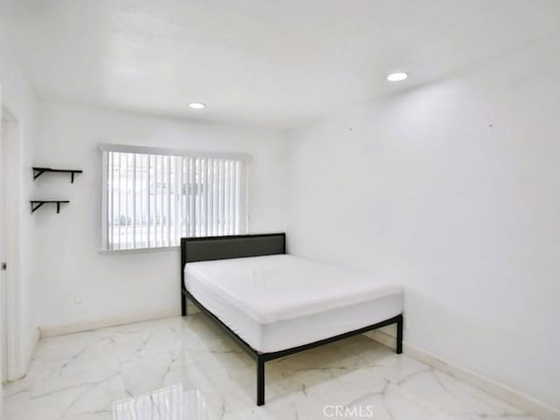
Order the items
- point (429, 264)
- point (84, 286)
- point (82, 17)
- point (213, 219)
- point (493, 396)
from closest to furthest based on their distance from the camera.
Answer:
point (82, 17)
point (493, 396)
point (429, 264)
point (84, 286)
point (213, 219)

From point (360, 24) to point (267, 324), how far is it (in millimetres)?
1987

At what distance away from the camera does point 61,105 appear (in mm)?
3549

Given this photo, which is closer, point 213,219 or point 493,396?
point 493,396

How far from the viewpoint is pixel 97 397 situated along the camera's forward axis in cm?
242

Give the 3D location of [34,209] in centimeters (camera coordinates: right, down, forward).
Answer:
(-234, -1, 323)

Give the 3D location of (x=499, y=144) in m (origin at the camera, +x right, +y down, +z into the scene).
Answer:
(1.58, -0.47, 2.44)

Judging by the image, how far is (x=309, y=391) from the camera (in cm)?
252

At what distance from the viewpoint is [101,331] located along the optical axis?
144 inches

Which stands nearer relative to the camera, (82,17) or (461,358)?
(82,17)

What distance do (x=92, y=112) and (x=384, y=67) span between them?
10.0 feet

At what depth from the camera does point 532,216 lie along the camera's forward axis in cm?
226

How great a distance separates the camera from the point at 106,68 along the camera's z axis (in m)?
2.62

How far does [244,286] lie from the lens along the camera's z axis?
2.96 m

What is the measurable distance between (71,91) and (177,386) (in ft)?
9.12

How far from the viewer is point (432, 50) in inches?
90.7

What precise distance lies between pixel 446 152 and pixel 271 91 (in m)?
1.61

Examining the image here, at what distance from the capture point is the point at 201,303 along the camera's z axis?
3.45 m

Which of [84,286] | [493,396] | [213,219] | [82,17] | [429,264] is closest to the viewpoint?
[82,17]

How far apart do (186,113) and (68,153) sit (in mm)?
1316

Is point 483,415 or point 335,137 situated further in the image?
point 335,137

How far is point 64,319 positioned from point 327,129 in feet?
11.8

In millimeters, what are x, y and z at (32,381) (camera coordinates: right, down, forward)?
(-1921, 1325, 2631)
